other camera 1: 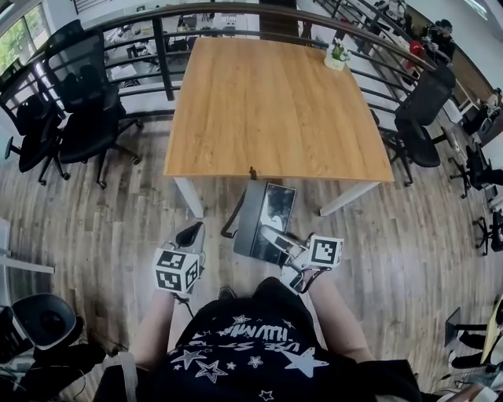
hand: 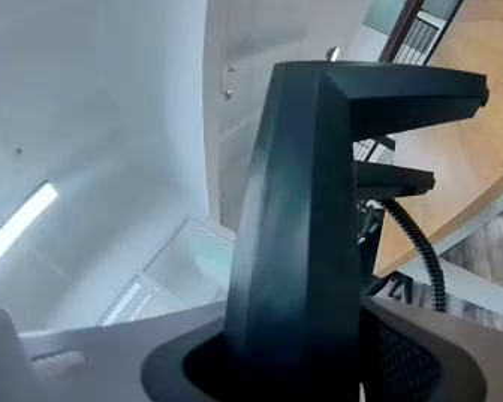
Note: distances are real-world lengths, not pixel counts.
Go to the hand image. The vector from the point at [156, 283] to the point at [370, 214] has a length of 101 inches.
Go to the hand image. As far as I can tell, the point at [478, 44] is 12 inches from the camera.
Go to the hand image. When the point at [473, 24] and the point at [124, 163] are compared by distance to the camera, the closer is the point at [473, 24].
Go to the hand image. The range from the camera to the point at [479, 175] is 8 inches.
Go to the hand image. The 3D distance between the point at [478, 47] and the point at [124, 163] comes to 119 inches.
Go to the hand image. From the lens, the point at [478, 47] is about 12 inches away.
